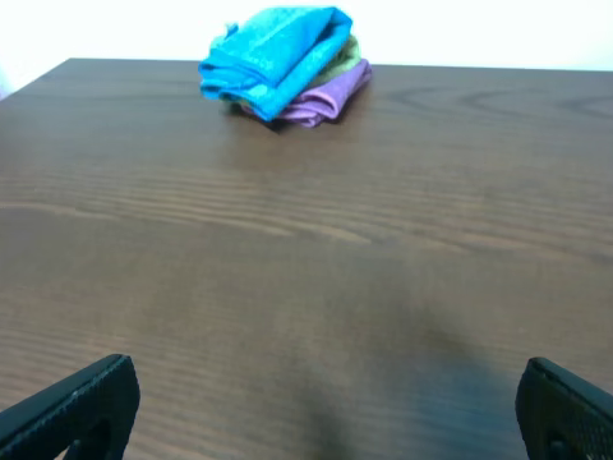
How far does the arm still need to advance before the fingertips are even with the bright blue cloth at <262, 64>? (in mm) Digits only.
350

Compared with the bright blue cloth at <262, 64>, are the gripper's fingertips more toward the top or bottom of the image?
bottom

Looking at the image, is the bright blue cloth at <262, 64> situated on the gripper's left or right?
left

